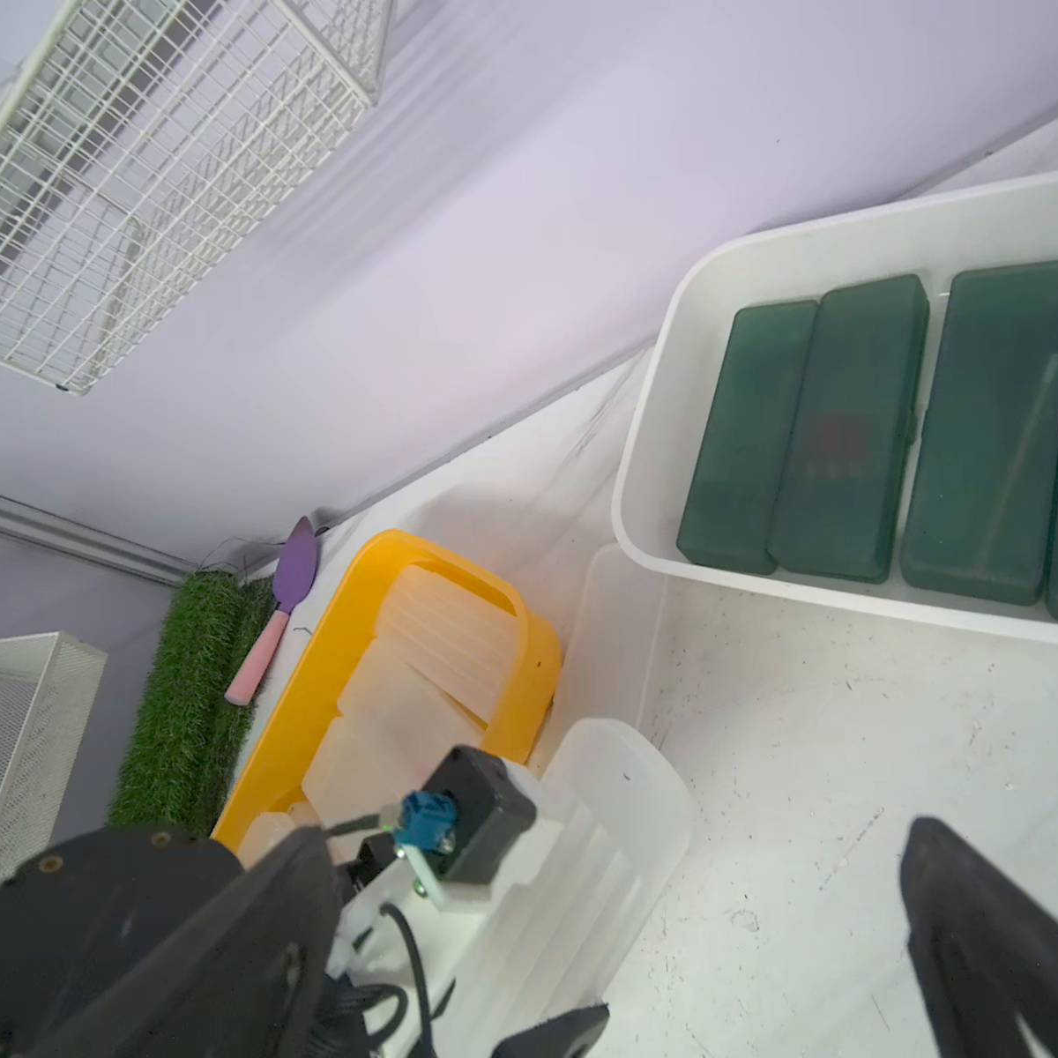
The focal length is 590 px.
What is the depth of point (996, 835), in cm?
29.6
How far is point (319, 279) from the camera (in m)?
0.507
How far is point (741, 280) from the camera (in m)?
0.461
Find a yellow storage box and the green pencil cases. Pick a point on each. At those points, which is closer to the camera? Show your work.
Yellow storage box: pixel (542, 654), depth ≈ 44.1 cm
Green pencil cases: pixel (982, 431), depth ≈ 34.2 cm
Comparison: 34.2 < 44.1
Closer to the camera: green pencil cases
